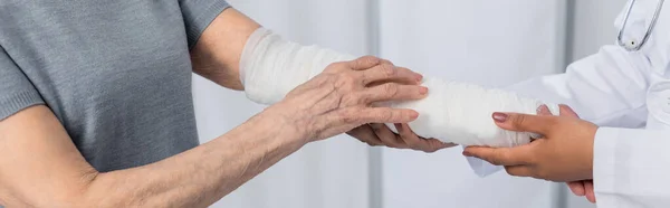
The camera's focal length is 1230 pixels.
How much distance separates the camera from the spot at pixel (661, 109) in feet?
4.3
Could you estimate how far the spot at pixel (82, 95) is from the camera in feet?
3.9
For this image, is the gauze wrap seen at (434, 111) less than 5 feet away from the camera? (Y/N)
Y
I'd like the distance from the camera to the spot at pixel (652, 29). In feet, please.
4.4
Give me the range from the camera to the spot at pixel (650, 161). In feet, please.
4.0
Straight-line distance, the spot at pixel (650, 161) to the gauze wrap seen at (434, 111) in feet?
0.7
